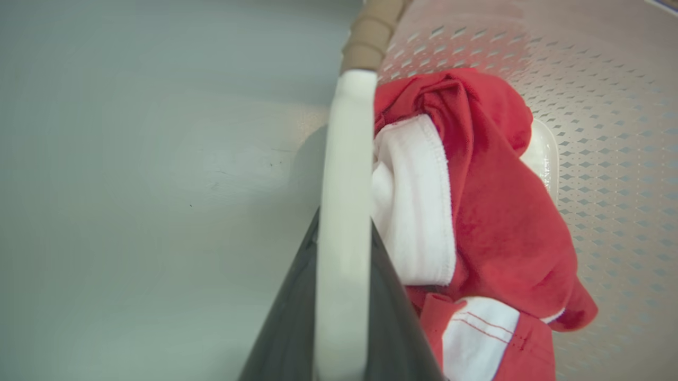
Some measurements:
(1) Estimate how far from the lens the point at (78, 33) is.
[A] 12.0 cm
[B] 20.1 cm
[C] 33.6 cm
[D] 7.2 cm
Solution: B
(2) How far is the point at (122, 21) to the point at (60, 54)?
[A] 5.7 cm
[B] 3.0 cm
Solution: A
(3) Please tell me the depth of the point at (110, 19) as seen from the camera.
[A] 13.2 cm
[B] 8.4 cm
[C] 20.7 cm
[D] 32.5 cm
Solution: C
